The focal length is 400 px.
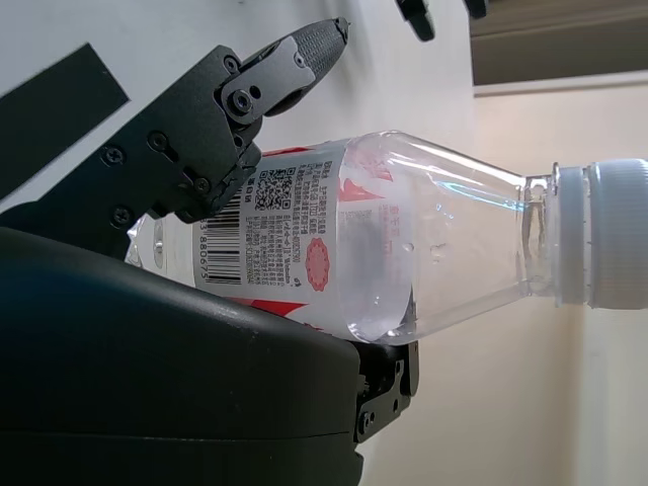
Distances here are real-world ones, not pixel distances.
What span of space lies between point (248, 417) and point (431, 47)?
0.624 metres

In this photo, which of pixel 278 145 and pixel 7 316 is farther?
pixel 278 145

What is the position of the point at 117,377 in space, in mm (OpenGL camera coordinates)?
(-29, -18, -53)

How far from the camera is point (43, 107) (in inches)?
6.72

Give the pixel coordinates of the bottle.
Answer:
[405,254]

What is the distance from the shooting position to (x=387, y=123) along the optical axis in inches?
18.40

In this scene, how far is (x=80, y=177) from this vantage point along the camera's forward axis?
0.067 m

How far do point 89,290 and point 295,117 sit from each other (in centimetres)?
28.5

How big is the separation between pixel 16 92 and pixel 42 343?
167mm

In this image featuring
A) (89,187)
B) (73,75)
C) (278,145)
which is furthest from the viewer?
(278,145)

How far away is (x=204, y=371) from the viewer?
6.1 centimetres

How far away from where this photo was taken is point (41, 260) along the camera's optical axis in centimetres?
4.9

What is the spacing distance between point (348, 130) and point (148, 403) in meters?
0.364

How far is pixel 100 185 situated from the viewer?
68 mm

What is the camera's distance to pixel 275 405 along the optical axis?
0.069 meters

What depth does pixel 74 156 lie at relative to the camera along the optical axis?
182mm

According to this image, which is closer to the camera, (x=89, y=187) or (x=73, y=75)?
(x=89, y=187)

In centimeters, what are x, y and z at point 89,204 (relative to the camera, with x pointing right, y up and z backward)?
(-4.1, 0.7, -6.7)
